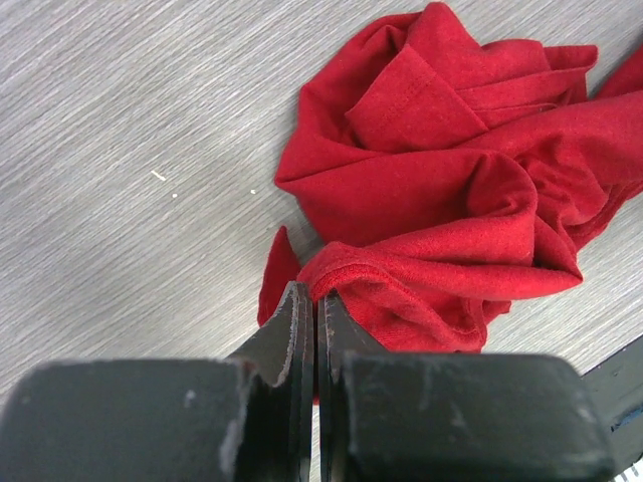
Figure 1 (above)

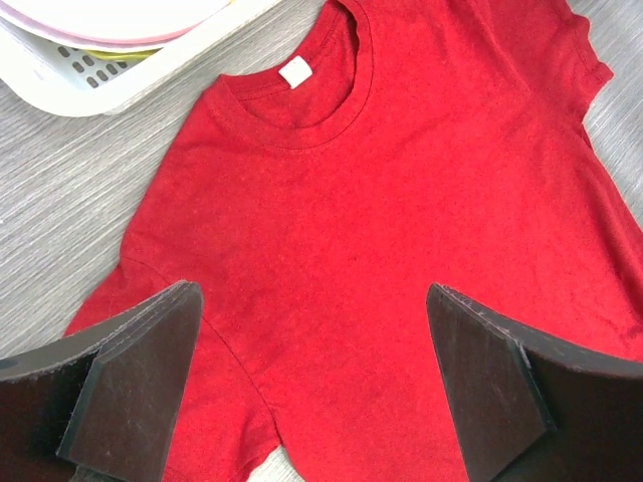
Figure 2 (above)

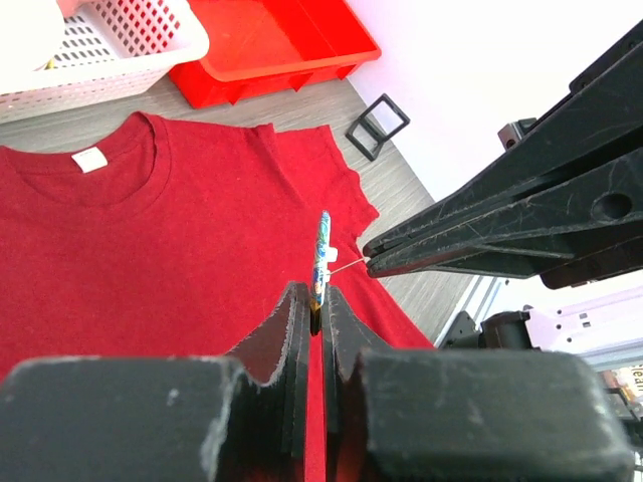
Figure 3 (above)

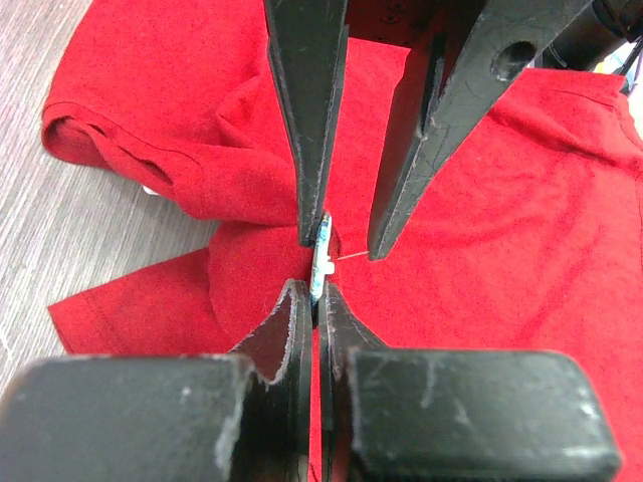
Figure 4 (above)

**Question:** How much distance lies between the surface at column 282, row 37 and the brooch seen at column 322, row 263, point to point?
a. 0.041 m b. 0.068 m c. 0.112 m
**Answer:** b.

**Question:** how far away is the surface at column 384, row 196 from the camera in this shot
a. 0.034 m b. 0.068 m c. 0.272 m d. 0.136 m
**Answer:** d.

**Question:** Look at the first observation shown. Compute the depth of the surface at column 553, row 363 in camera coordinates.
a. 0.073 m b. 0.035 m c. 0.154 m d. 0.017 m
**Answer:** b.

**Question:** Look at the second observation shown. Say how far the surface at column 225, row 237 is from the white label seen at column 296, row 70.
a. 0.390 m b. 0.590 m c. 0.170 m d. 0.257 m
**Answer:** c.

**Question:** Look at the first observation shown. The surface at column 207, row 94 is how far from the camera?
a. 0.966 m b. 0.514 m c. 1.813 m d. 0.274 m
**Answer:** d.

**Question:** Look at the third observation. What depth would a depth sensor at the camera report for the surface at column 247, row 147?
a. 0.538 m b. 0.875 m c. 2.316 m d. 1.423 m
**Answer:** a.

